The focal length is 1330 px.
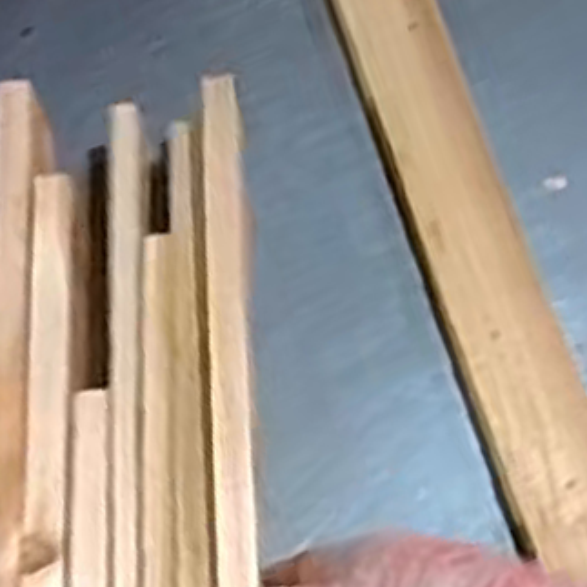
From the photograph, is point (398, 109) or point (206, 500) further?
point (398, 109)

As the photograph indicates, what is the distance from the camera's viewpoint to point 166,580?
52.2cm

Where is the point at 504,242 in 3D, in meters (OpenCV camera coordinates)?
(0.100, -0.024, 0.630)

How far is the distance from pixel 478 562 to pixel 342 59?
32.0cm

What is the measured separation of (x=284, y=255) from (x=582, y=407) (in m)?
0.161

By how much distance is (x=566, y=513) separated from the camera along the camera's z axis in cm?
57.2

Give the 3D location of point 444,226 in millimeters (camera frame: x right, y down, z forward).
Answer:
(72, -32, 629)

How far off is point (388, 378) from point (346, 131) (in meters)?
0.130

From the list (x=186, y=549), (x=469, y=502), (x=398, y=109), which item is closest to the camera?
(x=186, y=549)

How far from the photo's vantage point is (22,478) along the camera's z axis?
0.542 m

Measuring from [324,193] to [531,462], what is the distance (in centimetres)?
17.1

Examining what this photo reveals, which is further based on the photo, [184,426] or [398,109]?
[398,109]

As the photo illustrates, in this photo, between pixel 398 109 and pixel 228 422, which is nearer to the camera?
pixel 228 422

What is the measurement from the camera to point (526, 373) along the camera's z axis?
598 mm

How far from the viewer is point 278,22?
27.43 inches

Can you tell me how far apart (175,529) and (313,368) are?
5.12 inches

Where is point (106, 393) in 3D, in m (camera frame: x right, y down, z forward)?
(-0.077, 0.041, 0.557)

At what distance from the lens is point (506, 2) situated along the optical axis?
0.728m

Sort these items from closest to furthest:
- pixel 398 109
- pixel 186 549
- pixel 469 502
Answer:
pixel 186 549, pixel 469 502, pixel 398 109

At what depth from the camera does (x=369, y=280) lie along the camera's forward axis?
0.643 m

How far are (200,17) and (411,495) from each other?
27.5cm

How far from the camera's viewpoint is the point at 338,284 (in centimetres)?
64.5

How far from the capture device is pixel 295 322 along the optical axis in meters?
0.639
